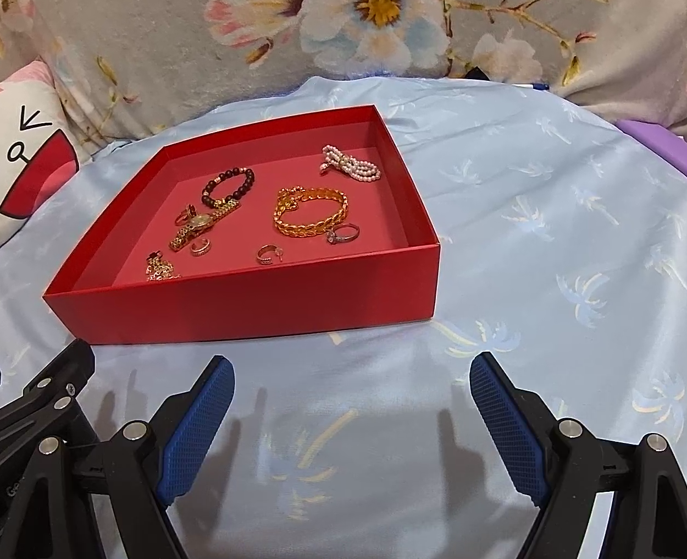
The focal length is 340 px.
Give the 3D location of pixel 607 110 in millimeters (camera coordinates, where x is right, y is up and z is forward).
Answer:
(450, 287, 396)

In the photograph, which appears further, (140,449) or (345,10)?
(345,10)

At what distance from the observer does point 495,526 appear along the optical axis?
0.097 meters

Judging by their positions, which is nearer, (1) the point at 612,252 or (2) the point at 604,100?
(1) the point at 612,252

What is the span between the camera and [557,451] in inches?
2.39

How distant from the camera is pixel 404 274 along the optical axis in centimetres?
15.4

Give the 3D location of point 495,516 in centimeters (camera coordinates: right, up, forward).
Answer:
(5.9, -9.4, 10.0)

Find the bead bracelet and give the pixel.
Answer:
[228, 187]

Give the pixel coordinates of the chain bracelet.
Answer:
(310, 214)

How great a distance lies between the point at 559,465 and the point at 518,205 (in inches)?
8.89

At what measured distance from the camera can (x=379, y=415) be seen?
143 mm

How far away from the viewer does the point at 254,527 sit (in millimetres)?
109

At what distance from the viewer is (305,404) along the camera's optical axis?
15.2 cm

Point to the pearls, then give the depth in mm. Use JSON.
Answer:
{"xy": [351, 165], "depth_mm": 303}

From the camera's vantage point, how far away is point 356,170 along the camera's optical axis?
298 mm

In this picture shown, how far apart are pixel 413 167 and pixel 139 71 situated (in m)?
0.511

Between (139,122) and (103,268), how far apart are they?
0.454m

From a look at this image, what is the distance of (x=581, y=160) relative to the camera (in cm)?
29.3

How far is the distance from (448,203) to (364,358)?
154 mm

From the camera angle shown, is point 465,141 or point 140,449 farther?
point 465,141
